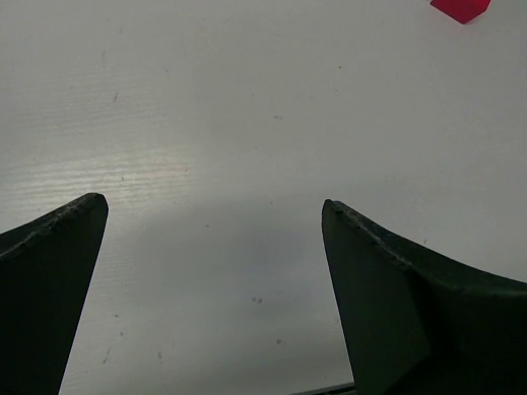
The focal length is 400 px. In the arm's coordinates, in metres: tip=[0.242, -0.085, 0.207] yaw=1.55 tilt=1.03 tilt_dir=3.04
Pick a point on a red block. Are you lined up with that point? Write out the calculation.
Red block: at (463, 2)
Where the gripper would land if lowered straight down: (189, 212)
Error right in the image ≈ 0.250 m
Error up in the image ≈ 0.197 m
Image right, in the arm's axes = (cos(yaw), sin(yaw)) = (cos(1.55), sin(1.55)) = (0.021, 1.000)
Image up, in the arm's axes = (-sin(yaw), cos(yaw)) = (-1.000, 0.021)
Move = error right × image right + error up × image up = 0.250 × (0.021, 1.000) + 0.197 × (-1.000, 0.021) = (-0.192, 0.254) m
Target = tip + move = (0.242, -0.085) + (-0.192, 0.254) = (0.050, 0.169) m
Distance to move = √((-0.192)² + 0.254²) = 0.318 m
Lined up (within 0.02 m)? 0.318 ≥ 0.02, so no
